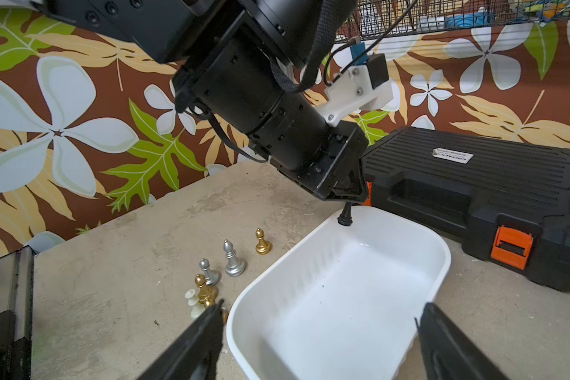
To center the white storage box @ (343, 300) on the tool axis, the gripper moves 2.9 cm right and 19.0 cm down.
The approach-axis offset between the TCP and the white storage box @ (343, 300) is 15.8 cm.
